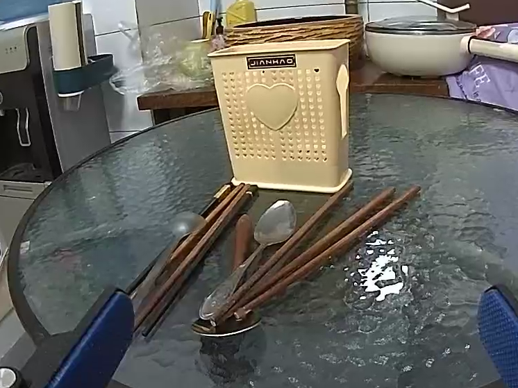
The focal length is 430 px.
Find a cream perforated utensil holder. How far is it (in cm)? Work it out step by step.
Pixel: (287, 127)
Endpoints: (222, 122), (349, 116)
Span in pixels = √((349 − 222)² + (122 − 116)²) = 127 px
Real span ≈ 13.8 cm
Distance from the camera = focal length × real span / span in pixels = 430 × 13.8 / 127 = 46.7 cm
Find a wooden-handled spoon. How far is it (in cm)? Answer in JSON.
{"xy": [241, 238], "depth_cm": 36.4}
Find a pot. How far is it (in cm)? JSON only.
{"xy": [415, 44], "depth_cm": 91.3}
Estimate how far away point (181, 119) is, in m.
0.81
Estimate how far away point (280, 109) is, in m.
0.44
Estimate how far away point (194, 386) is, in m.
0.23
